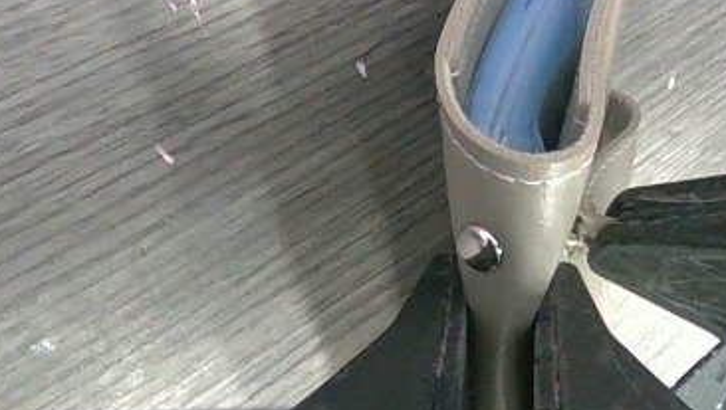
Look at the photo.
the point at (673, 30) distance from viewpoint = 19.3 centimeters
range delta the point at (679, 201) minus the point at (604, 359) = 5.0 centimeters
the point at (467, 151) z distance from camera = 10.1 centimeters
